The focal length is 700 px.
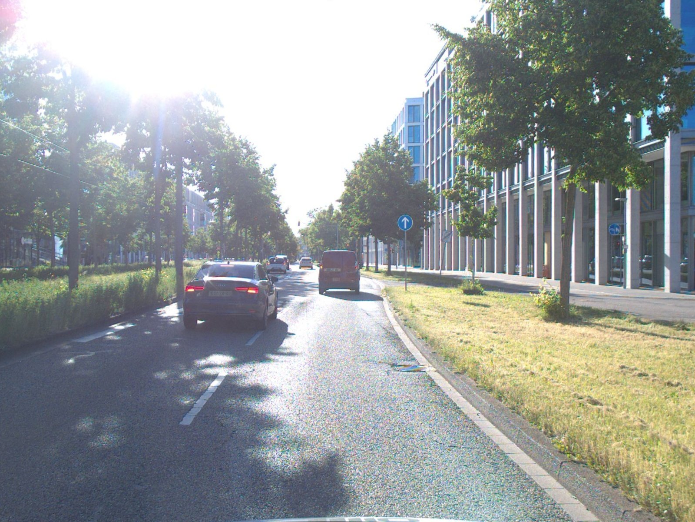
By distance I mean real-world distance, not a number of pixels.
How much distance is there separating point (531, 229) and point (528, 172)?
18.1ft

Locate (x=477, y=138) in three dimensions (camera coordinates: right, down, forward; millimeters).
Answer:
(3221, -2873, 17450)

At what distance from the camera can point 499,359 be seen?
943cm

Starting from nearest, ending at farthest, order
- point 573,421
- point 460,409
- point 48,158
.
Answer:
point 573,421 → point 460,409 → point 48,158

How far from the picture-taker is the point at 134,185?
64.7 metres

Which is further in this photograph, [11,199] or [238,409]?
[11,199]

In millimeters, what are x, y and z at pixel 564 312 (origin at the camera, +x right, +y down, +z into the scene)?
(5269, 1202, 17262)

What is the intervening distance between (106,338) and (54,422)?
6332 mm

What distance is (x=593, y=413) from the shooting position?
243 inches

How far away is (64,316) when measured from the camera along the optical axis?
13.1m

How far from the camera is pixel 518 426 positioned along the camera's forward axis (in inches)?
247

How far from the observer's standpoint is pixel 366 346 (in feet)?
40.4

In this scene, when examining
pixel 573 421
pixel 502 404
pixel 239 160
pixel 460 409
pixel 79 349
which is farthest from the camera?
pixel 239 160

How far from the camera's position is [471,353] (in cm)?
991

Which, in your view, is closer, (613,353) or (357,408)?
(357,408)

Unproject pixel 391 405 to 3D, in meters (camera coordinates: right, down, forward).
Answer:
(0.46, 1.45, 7.41)

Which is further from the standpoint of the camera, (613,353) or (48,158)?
(48,158)

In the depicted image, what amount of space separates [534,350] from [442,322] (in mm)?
4712

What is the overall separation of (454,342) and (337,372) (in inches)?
105

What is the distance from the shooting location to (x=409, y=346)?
41.2ft

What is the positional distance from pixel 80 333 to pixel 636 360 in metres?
9.42

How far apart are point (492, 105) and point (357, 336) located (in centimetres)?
671

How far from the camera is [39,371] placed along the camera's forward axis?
29.2 feet
